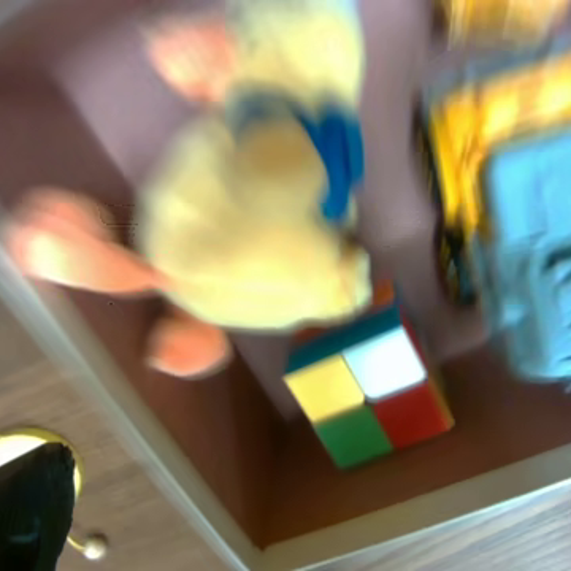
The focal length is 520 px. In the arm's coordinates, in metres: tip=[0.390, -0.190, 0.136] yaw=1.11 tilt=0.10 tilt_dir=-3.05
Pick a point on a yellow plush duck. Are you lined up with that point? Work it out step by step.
Yellow plush duck: at (254, 262)
Going straight down, the gripper lands at: (340, 296)
Gap right in the picture ≈ -0.025 m
Gap up in the picture ≈ 0.015 m
Picture right, in the arm's axes = (cos(yaw), sin(yaw)) = (cos(1.11), sin(1.11)) = (0.445, 0.896)
Picture up, in the arm's axes = (-sin(yaw), cos(yaw)) = (-0.896, 0.445)
Move = gap right * picture right + gap up * picture up = -0.025 * (0.445, 0.896) + 0.015 * (-0.896, 0.445) = (-0.025, -0.016) m
Goal = tip + move = (0.390, -0.190) + (-0.025, -0.016) = (0.365, -0.206) m
Distance to move = sqrt((-0.025)^2 + (-0.016)^2) = 0.030 m
Lined up (within 0.02 m)? 0.030 >= 0.02, so no
